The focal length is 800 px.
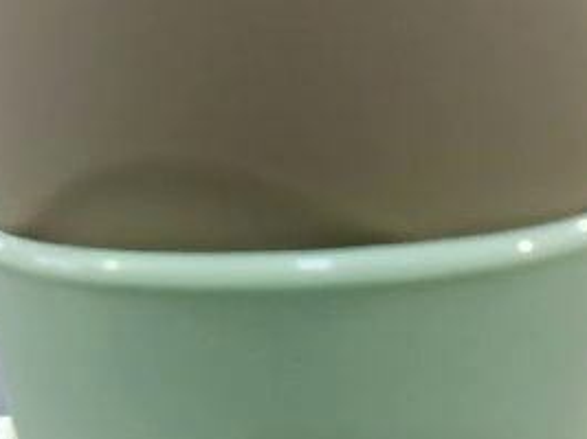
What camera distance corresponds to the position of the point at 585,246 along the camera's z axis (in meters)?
0.064

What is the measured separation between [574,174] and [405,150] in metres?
0.017

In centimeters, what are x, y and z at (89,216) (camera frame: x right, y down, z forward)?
(-1.7, 0.0, 6.5)

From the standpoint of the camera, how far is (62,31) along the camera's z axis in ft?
0.199

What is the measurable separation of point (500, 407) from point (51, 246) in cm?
4.1

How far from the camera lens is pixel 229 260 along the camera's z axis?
6.0 cm

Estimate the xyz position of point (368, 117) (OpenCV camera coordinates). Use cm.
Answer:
(0.6, -0.8, 5.9)

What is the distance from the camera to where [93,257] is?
0.063 metres

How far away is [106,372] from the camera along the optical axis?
0.065 meters

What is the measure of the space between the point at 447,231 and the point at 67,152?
0.104ft

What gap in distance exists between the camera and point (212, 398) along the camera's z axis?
0.204 feet

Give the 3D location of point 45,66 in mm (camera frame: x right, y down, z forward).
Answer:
(-20, -13, 62)

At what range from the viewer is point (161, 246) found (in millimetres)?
63

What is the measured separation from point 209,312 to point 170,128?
15 mm

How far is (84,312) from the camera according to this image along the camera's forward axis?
0.064m

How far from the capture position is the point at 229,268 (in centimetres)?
6.0

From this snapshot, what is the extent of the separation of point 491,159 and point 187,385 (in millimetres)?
30

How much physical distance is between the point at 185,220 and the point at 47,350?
0.019m
